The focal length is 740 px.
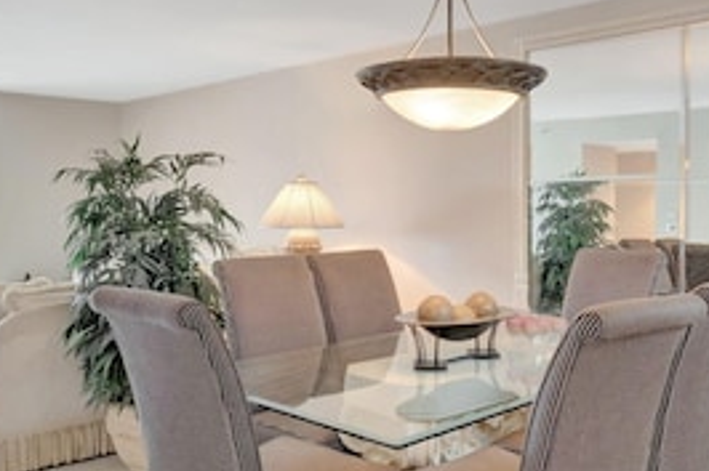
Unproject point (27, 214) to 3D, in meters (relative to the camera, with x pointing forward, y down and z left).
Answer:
(7.73, -0.23, 3.33)

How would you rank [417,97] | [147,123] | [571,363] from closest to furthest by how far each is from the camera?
[571,363] → [417,97] → [147,123]

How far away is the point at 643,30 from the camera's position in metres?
3.81

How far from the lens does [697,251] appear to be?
12.1 ft

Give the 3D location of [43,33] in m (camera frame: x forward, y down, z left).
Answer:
(4.78, -1.31, 1.98)

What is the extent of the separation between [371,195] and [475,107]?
3.04 meters

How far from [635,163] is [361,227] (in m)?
2.18

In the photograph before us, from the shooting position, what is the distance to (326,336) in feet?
10.9

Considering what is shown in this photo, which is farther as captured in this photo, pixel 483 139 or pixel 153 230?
pixel 483 139

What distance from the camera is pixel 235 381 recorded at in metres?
1.75

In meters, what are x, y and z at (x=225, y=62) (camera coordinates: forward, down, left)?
(5.76, -1.36, 1.00)

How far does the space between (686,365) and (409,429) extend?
79cm

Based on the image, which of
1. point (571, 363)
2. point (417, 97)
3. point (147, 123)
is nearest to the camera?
point (571, 363)

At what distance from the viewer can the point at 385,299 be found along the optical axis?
3.55 m

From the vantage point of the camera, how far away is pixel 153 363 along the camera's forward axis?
1.88 meters

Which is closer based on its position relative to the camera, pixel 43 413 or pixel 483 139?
pixel 43 413

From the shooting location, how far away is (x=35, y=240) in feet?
25.7

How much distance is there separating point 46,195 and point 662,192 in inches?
247

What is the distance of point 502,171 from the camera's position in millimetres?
4514

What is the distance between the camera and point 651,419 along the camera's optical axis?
1787 mm

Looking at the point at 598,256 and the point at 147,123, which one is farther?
the point at 147,123

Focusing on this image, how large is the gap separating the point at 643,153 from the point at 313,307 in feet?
6.52

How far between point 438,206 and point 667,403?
300cm
